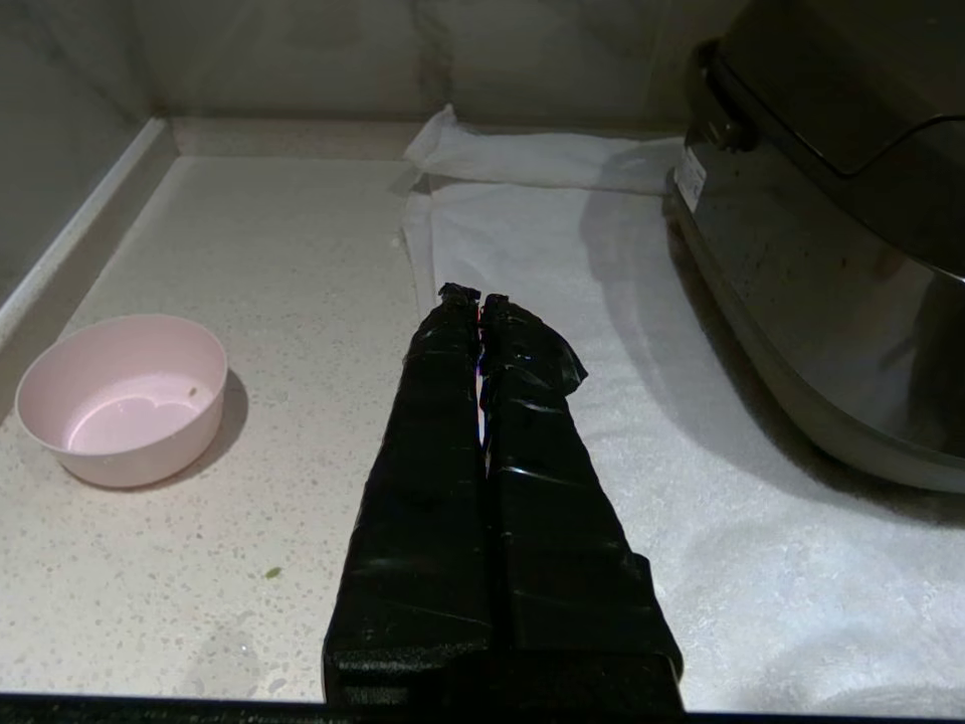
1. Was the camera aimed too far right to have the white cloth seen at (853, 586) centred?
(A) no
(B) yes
(A) no
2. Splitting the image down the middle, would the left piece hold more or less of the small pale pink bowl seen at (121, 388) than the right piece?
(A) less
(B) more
(B) more
